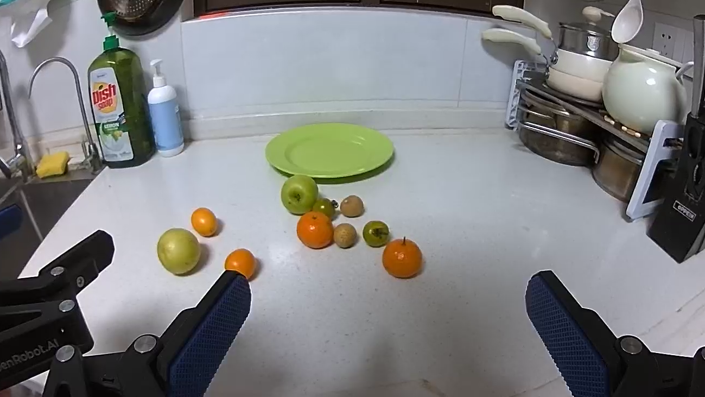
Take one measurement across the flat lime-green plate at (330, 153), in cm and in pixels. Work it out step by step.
Actual size ~ 22.2 cm
Opposite edges: (265, 152), (394, 152)
Size in the image = 394 - 265 = 129 px
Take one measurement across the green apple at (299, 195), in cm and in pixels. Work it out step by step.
Actual size ~ 5.0 cm
Opposite edges: (280, 195), (319, 195)
Size in the image = 319 - 280 = 39 px
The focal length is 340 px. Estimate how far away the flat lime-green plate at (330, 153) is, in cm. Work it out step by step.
Distance = focal length * actual size / size in the image = 340 * 22.2 / 129 = 58.5 cm
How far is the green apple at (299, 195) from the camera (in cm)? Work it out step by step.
Distance = focal length * actual size / size in the image = 340 * 5.0 / 39 = 43.6 cm
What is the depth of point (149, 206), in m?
0.410
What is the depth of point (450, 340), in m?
0.268
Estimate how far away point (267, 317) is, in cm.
27.7
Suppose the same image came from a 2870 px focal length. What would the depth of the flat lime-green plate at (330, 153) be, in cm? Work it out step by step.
Distance = focal length * actual size / size in the image = 2870 * 22.2 / 129 = 493.9 cm
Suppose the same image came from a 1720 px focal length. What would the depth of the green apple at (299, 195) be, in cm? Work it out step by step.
Distance = focal length * actual size / size in the image = 1720 * 5.0 / 39 = 220.5 cm
